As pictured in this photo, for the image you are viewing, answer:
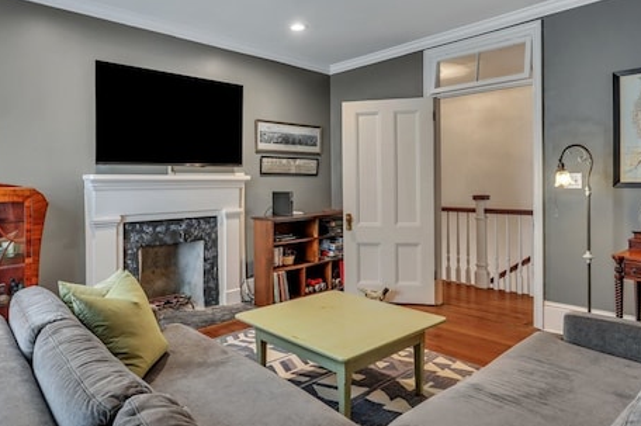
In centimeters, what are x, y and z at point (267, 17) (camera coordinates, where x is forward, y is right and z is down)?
(349, -46, -167)

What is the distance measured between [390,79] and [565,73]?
1656mm

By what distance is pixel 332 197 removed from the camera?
207 inches

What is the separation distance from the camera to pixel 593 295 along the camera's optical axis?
11.5 ft

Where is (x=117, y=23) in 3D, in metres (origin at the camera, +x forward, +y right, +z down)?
(3.23, -1.67, -1.56)

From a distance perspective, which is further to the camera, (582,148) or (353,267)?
(353,267)

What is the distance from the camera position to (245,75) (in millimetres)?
4219

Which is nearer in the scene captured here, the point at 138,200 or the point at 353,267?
the point at 138,200

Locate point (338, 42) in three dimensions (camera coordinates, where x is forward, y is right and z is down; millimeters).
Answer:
(4237, 165, -1731)

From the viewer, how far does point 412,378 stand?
8.82 ft

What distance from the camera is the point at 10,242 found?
8.35 feet

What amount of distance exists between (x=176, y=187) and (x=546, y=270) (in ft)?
10.4

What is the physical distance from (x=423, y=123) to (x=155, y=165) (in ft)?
8.48

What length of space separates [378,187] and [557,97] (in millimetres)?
1672

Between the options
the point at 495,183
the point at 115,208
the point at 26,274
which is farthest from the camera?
the point at 495,183

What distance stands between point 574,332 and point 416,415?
3.67 ft

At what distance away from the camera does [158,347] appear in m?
1.81

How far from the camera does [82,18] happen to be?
304cm

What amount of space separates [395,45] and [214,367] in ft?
12.3

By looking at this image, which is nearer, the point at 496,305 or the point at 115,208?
the point at 115,208

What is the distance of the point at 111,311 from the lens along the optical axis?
65.7 inches

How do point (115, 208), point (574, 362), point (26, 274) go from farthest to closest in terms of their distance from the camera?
1. point (115, 208)
2. point (26, 274)
3. point (574, 362)

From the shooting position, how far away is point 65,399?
0.97 meters
